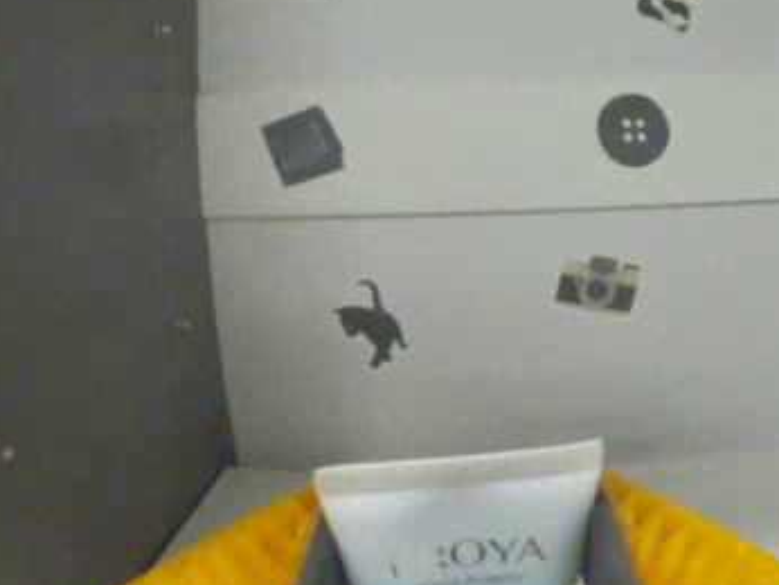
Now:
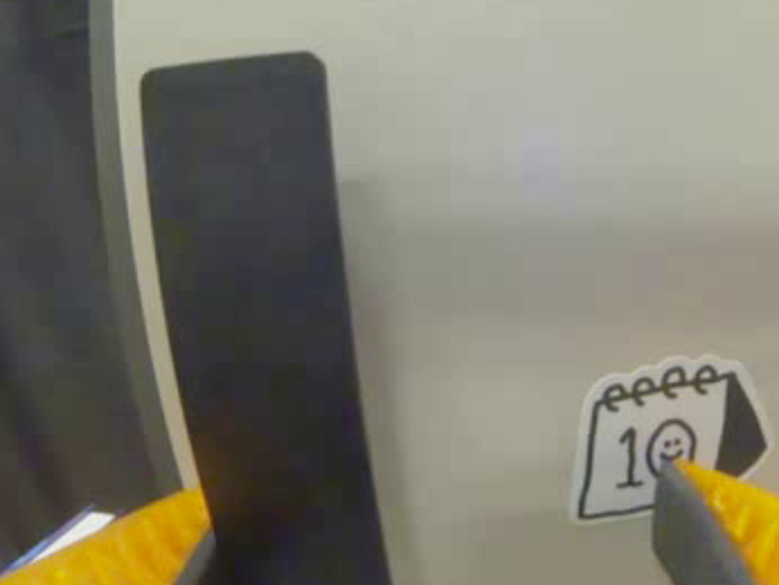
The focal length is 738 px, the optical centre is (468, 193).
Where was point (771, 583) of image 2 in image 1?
moved
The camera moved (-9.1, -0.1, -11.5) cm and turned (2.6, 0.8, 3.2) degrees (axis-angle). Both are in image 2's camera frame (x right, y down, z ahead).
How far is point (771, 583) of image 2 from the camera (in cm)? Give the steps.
Match in image 1: it moved, so can't triangulate
Estimated depth ≈ 9.8 cm
